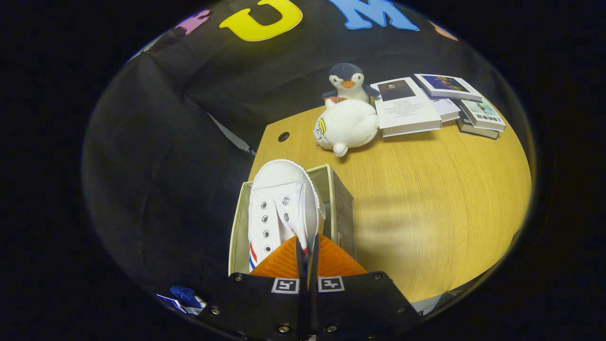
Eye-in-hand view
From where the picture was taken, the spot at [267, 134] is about 73.3 centimetres away.
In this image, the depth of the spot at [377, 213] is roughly 32.4 centimetres.
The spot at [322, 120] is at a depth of 41.5 centimetres.
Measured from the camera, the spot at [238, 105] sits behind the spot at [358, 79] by 37.8 centimetres.
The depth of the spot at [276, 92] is 64.5 centimetres.
